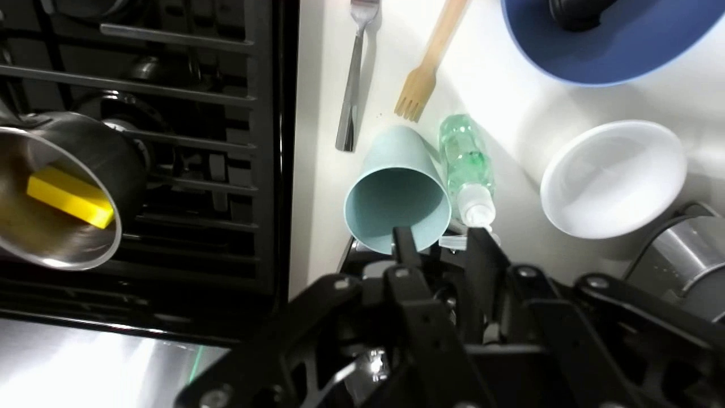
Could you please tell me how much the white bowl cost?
I'm afraid I can't tell the bowl's price from a photo.
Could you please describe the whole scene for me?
This is a view down onto a kitchen counter beside a black stovetop with metal grates. Several kitchen items, including dishes and utensils, rest on the pale surface, and a metal pot sits on the stove. Black gripper parts reach in from the bottom of the view.
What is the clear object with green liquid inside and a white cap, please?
It is a small plastic bottle.
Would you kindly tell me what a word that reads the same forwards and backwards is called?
It is called a palindrome.
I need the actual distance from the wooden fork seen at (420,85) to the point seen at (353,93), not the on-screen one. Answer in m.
0.068 meters
